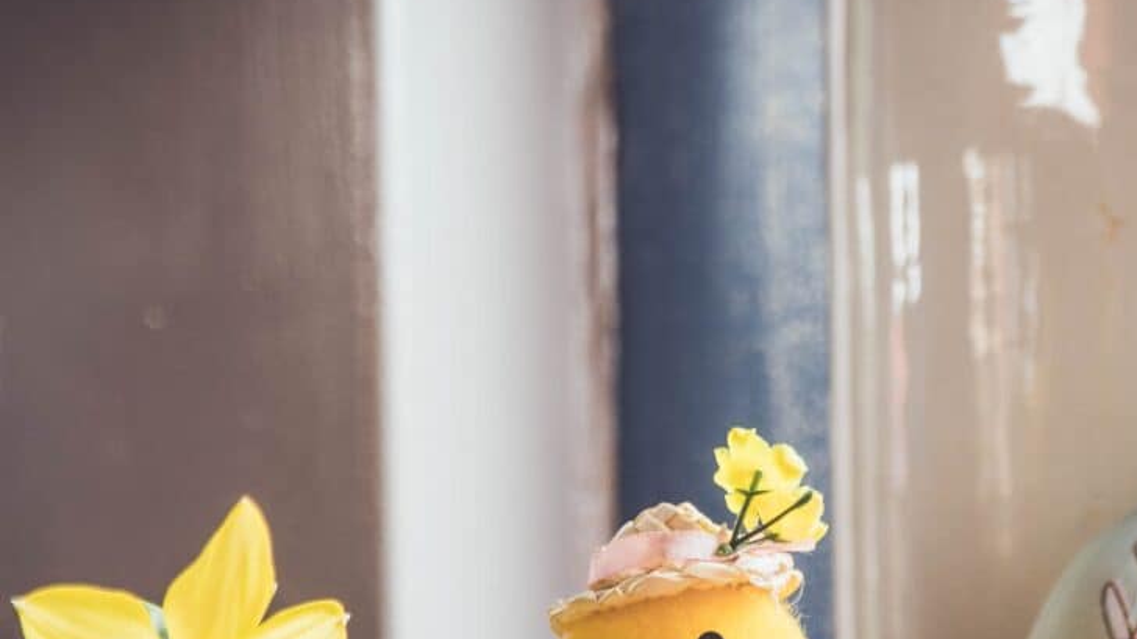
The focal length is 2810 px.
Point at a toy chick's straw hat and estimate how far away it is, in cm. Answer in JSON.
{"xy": [673, 564], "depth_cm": 40.6}
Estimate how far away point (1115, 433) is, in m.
0.50
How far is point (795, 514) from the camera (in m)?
0.42
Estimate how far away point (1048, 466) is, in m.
0.51
